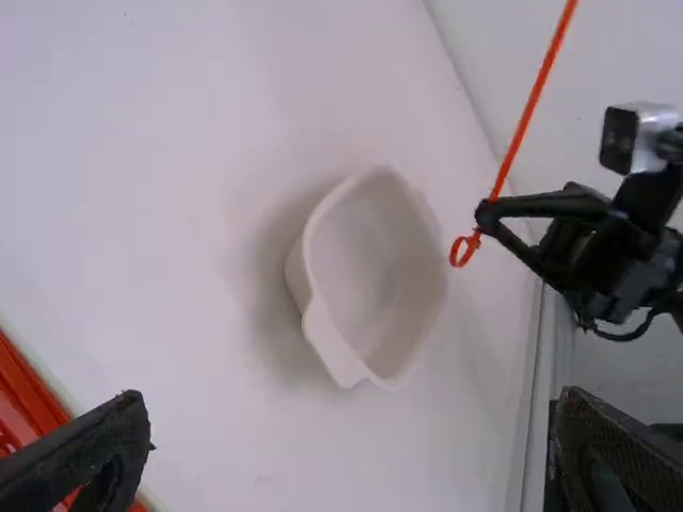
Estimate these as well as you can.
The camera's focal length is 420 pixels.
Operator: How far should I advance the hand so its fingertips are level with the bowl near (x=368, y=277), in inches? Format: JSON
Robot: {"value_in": 10.2}
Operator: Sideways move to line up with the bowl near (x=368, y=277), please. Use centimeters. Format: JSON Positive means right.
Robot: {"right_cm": 1.6}
